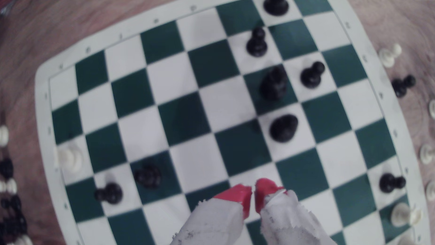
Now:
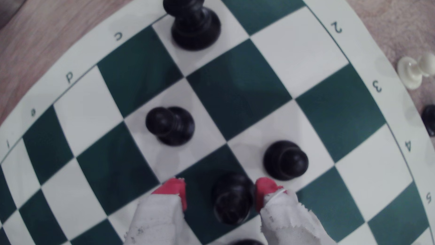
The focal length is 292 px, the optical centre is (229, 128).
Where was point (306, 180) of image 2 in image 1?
[320, 93]
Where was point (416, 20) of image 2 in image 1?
[398, 35]
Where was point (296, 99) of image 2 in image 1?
[320, 52]
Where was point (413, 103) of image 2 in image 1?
[386, 75]
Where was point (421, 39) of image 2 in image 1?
[399, 45]
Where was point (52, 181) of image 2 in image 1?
[159, 63]
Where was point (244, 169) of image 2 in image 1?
[289, 77]
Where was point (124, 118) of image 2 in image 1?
[226, 38]
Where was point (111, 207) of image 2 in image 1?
[202, 83]
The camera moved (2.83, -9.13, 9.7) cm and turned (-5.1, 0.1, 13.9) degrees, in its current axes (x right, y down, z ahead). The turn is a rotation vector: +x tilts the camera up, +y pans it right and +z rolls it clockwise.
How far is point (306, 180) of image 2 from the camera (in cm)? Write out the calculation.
Match in image 1: (320, 93)
Lens distortion: too large to triangulate
Depth ≈ 12.9 cm
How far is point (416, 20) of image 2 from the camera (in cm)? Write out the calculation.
Match in image 1: (398, 35)
Lens distortion: too large to triangulate
Depth ≈ 13.2 cm
